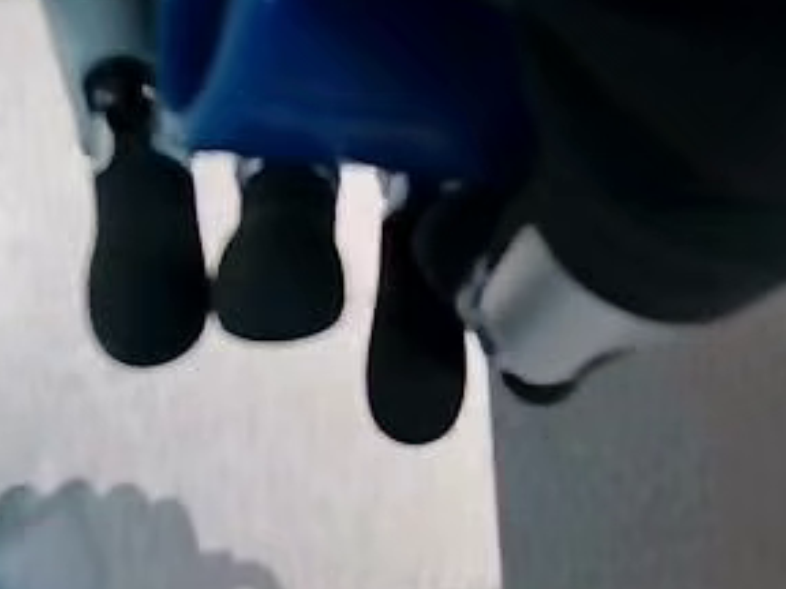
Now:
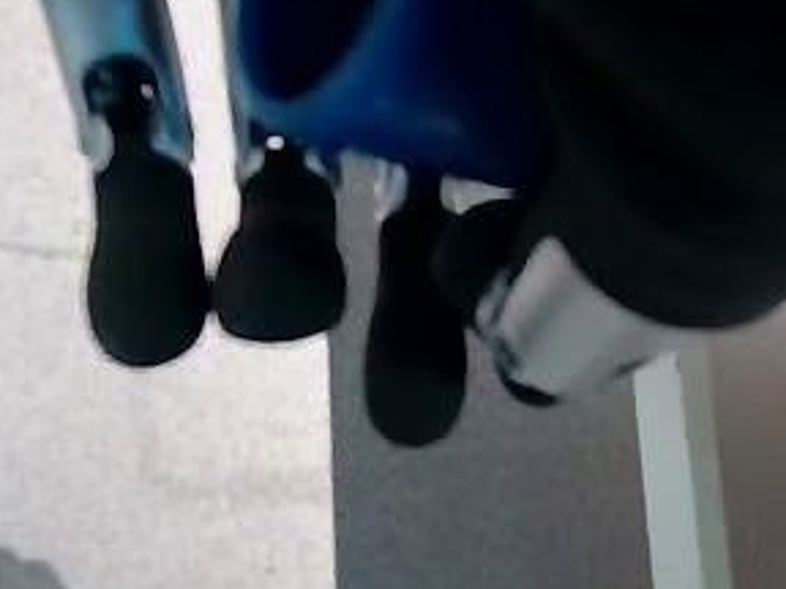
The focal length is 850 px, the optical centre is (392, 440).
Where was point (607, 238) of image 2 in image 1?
on the gripper
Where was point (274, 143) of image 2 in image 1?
moved
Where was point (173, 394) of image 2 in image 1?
hidden
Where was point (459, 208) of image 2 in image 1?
moved
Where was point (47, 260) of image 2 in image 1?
hidden
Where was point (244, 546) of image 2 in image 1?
hidden
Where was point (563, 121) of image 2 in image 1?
on the gripper
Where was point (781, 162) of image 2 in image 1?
on the gripper
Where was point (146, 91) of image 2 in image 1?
on the gripper
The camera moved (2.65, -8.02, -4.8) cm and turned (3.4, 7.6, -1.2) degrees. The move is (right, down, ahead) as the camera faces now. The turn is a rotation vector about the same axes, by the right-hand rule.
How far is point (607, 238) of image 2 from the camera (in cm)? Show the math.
Match in image 1: it moves with the camera, so can't triangulate
Depth ≈ 7.8 cm
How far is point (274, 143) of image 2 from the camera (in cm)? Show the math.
Match in image 1: it moved, so can't triangulate
Depth ≈ 13.4 cm
